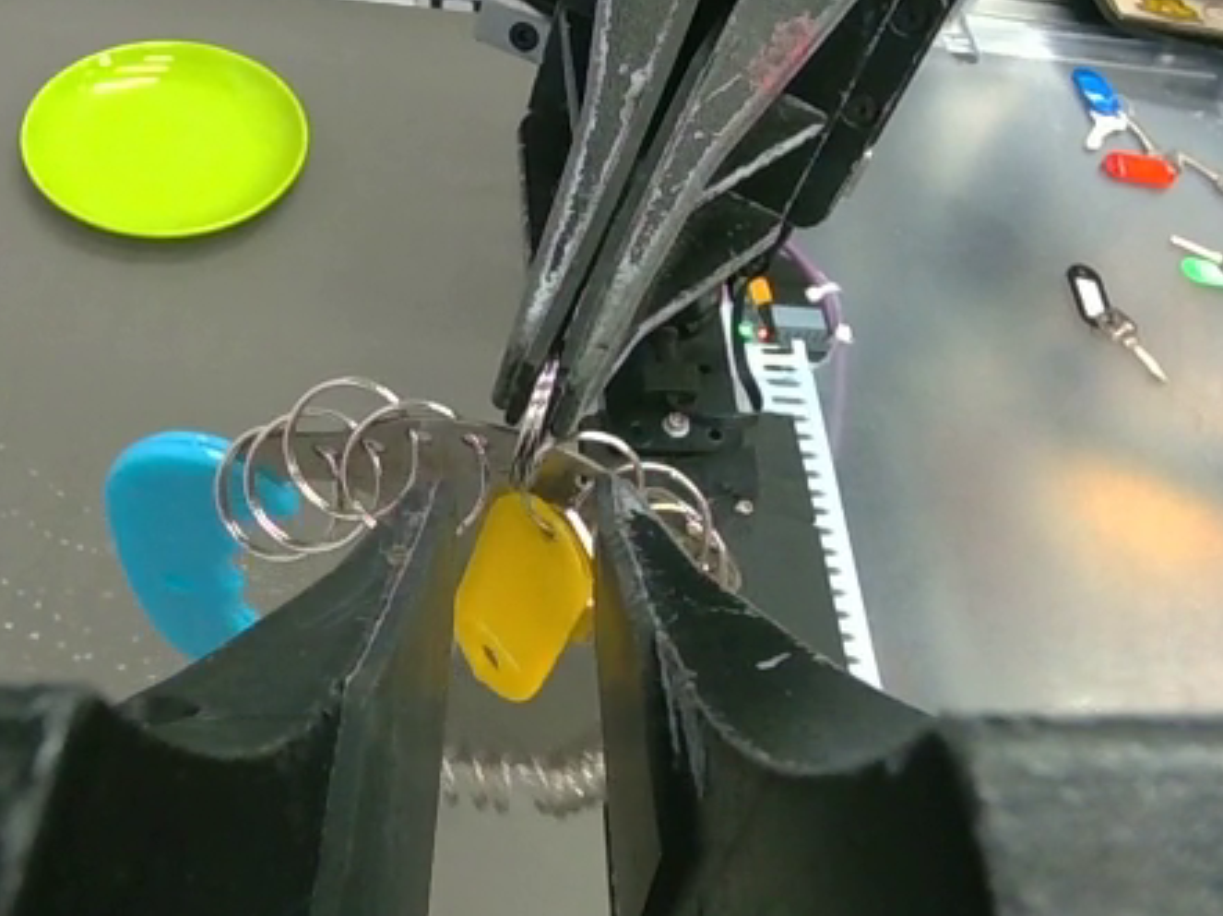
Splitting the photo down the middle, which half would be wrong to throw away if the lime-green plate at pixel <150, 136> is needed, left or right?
Left.
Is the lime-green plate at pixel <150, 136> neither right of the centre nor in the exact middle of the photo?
Yes.
